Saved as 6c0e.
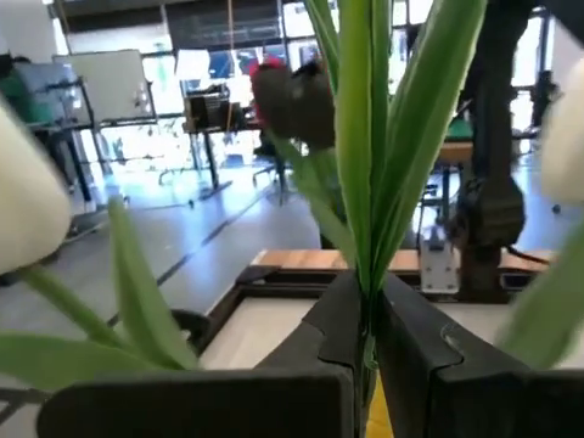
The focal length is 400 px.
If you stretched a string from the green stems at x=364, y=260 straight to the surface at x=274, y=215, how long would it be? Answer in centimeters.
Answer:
316 cm
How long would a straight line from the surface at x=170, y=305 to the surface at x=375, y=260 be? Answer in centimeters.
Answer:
214 cm
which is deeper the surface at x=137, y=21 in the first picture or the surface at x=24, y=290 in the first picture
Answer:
the surface at x=137, y=21 in the first picture
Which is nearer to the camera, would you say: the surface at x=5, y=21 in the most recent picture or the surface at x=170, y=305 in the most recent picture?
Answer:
the surface at x=170, y=305 in the most recent picture
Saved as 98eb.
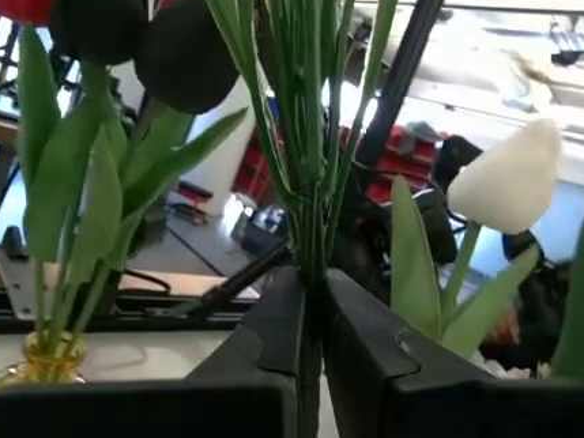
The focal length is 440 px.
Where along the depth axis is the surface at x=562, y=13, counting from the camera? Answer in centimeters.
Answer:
343 cm
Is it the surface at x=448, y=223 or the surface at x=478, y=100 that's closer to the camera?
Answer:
the surface at x=448, y=223
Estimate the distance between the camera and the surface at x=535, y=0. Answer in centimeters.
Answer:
343 cm
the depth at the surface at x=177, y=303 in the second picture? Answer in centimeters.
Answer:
60 cm
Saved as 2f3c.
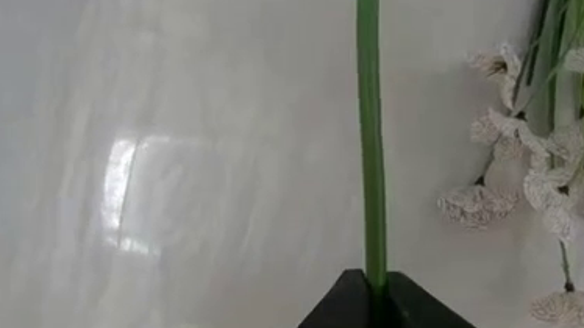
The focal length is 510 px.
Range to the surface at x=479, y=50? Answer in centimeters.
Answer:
23 cm
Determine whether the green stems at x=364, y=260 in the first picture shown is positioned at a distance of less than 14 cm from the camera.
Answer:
yep
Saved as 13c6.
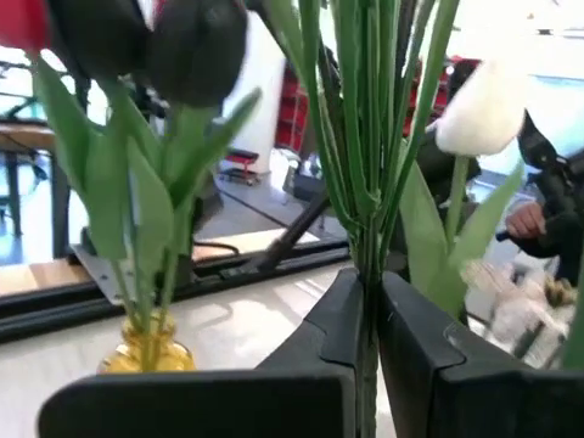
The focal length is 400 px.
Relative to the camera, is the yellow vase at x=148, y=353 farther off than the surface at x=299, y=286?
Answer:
nope
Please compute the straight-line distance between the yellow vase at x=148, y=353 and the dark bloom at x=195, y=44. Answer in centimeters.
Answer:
20 cm
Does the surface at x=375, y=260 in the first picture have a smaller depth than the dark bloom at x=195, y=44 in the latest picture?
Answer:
yep
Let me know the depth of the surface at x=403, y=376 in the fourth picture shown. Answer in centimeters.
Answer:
7 cm
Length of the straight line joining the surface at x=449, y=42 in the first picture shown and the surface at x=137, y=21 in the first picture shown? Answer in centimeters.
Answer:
417 cm
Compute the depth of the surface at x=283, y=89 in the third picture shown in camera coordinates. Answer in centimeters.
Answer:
22 cm
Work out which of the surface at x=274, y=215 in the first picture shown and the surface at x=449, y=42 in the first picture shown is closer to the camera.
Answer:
the surface at x=449, y=42 in the first picture shown
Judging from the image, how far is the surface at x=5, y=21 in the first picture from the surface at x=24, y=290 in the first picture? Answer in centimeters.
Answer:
238 cm
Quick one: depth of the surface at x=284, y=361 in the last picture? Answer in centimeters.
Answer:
6 cm
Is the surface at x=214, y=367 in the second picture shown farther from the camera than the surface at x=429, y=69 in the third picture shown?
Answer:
nope
